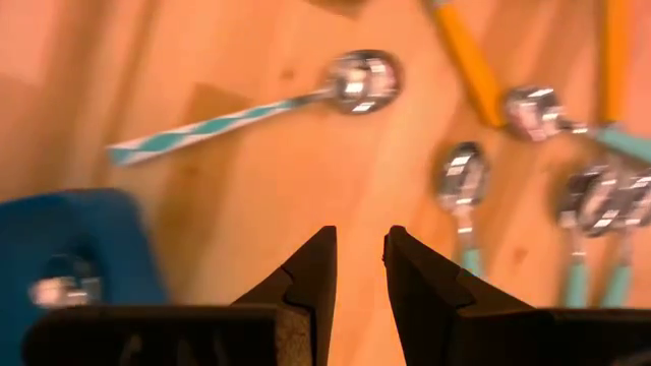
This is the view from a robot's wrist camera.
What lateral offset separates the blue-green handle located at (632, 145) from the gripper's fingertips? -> 23.0 centimeters to the right.
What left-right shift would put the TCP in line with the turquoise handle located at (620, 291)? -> 24.5 centimeters to the right.
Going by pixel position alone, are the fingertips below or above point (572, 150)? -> Below.
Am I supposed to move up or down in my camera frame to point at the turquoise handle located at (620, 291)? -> Down.
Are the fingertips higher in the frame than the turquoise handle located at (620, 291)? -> Yes.
